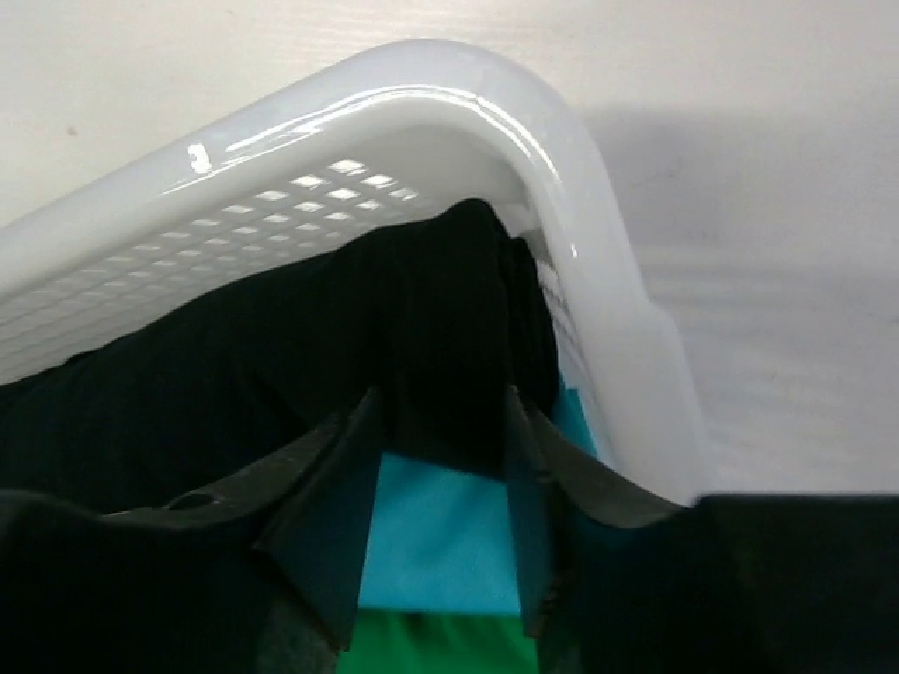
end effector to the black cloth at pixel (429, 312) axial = 1 inch
